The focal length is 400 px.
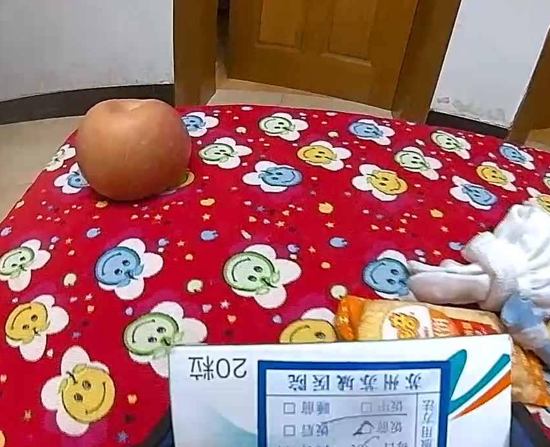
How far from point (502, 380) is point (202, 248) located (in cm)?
16.7

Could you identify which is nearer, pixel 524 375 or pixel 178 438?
pixel 178 438

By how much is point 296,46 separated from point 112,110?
5.132 feet

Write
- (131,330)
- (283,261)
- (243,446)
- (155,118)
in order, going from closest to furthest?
1. (243,446)
2. (131,330)
3. (283,261)
4. (155,118)

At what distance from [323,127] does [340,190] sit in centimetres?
9.0

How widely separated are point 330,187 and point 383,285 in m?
0.086

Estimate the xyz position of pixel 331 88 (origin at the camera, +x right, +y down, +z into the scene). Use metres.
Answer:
(0.225, -0.595, 1.676)

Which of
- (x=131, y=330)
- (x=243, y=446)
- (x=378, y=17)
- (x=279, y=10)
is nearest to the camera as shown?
(x=243, y=446)

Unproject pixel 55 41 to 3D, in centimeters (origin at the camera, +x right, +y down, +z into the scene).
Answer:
(-94.3, -79.1, 137.3)

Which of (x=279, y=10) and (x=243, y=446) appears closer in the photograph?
(x=243, y=446)

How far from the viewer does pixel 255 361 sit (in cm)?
8.8

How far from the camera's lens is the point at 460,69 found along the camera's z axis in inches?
50.51

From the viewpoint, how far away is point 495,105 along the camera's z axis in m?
1.346

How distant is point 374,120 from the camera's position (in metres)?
0.345

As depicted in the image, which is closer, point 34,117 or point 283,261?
point 283,261

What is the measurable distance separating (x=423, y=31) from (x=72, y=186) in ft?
4.564

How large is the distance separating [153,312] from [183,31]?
142.8cm

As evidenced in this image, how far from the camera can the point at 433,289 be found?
6.71 inches

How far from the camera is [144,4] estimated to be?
4.177ft

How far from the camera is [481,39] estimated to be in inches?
46.72

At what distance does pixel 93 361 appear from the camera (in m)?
0.162

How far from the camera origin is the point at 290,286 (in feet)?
0.653

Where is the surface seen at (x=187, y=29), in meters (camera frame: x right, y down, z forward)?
(-0.350, -0.729, 1.355)
